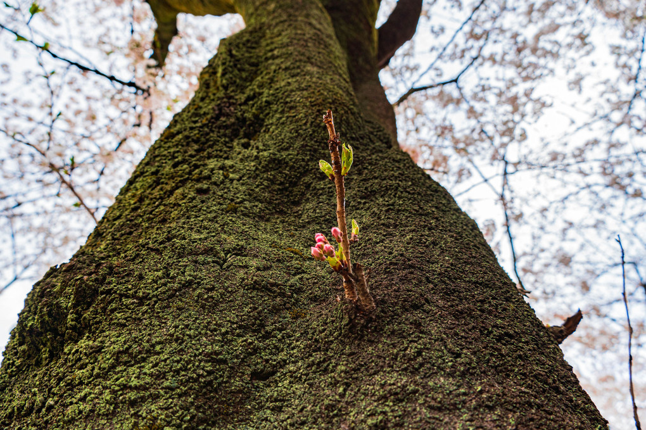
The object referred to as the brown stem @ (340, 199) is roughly 113mm long.
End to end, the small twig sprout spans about 122mm.
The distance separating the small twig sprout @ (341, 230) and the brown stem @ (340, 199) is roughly 19mm.
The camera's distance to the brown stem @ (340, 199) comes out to 235mm.
